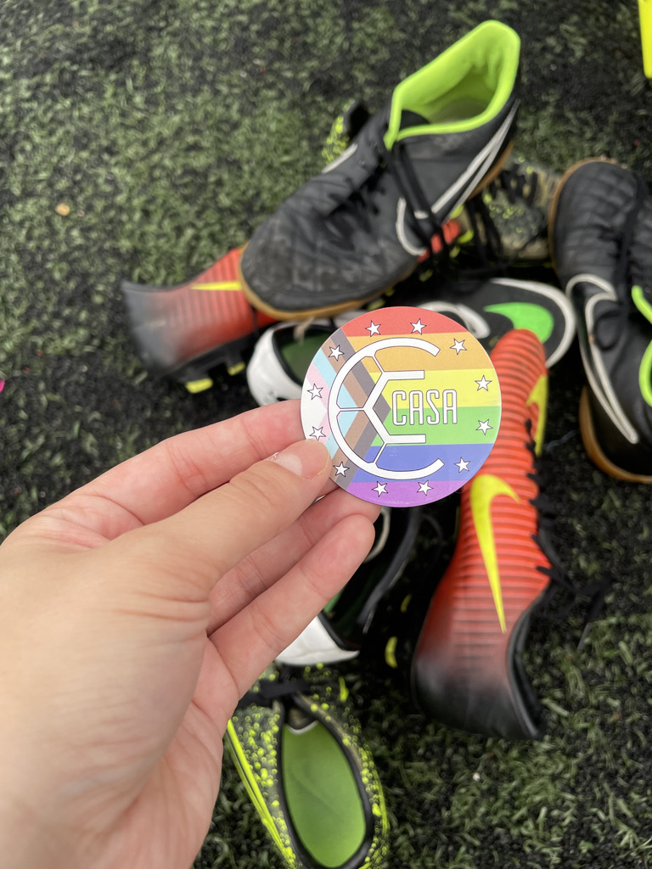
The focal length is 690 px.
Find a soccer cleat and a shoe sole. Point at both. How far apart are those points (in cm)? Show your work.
Soccer cleat: pixel (494, 573), depth ≈ 44.1 cm
Shoe sole: pixel (375, 293), depth ≈ 48.2 cm
Gap in the image plane ≈ 20.0 cm
Depth gap = 48.2 - 44.1 = 4.1 cm
Straight-line distance = √(gap in the image plane² + depth gap²) = √(20.0² + 4.1²) = 20.4 cm
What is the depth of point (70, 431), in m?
0.512
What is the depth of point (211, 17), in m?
0.564
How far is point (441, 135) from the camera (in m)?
0.453
